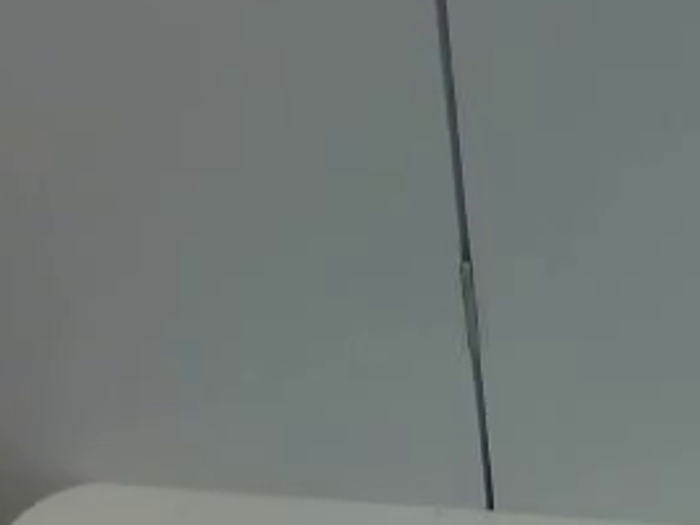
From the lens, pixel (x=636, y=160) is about 54.8 centimetres away.
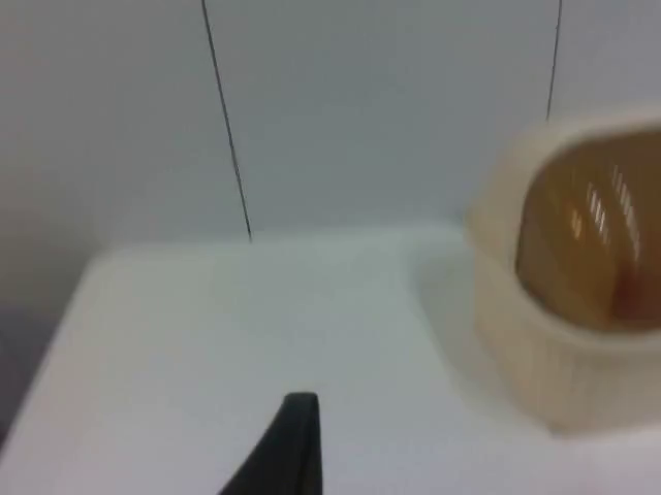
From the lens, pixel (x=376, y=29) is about 71.3 centimetres away.
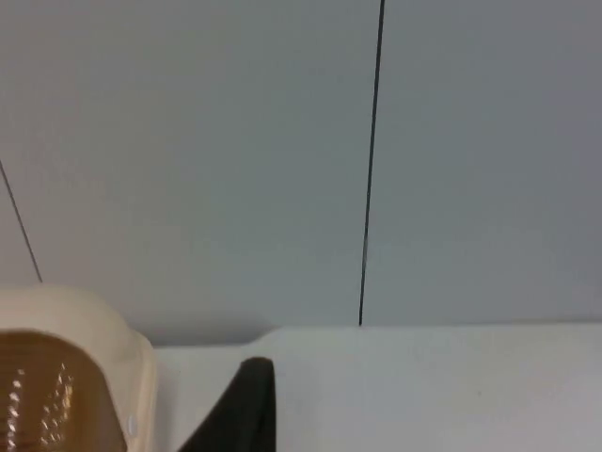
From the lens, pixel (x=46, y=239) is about 66.7 centimetres away.
